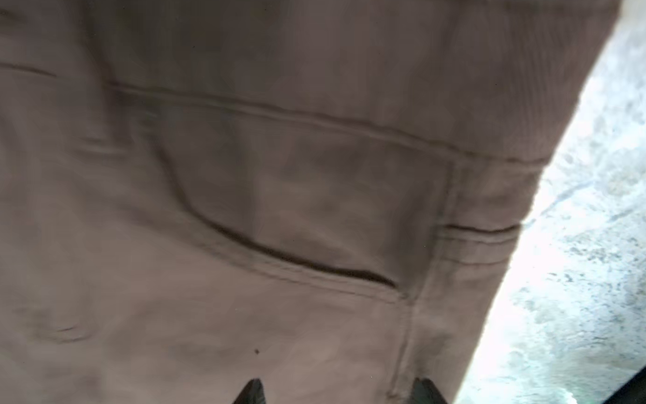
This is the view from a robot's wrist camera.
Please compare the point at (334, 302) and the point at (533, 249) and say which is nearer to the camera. point at (533, 249)
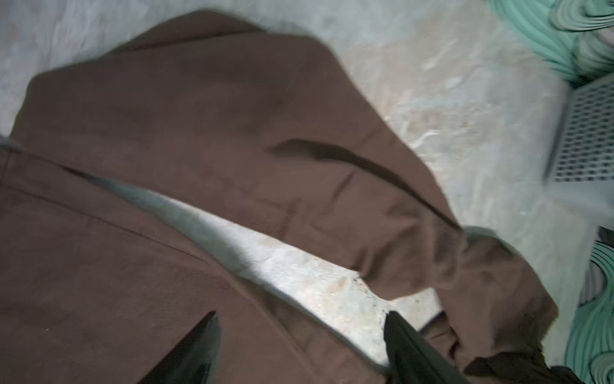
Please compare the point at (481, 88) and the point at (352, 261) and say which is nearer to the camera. point at (352, 261)
